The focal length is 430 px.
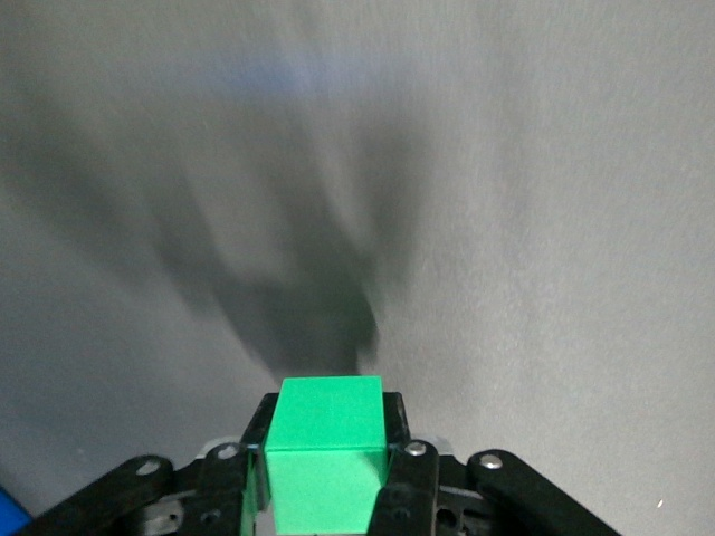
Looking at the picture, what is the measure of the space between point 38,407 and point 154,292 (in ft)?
0.30

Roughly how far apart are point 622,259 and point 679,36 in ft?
0.23

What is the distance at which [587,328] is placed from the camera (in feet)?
0.55

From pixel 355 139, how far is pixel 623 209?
9.3 centimetres

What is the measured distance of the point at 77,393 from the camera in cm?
19.2

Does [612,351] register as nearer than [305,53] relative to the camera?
No

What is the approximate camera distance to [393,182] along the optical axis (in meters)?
0.14

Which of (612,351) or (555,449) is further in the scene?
(555,449)

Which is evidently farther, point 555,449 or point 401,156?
point 555,449

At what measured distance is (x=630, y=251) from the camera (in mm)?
151

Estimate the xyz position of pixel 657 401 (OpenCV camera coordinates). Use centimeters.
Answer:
(12.6, 5.5, 18.2)

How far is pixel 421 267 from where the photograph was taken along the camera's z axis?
0.515 ft

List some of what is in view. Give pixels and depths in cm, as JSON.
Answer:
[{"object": "green cube", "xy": [327, 466], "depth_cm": 12.3}]

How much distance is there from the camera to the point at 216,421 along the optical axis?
0.20 meters

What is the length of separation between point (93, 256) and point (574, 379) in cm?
19.6

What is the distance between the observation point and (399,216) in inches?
5.85

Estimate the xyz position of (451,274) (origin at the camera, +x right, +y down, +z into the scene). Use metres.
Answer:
(0.033, 0.000, 0.158)

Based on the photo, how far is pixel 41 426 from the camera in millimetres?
202
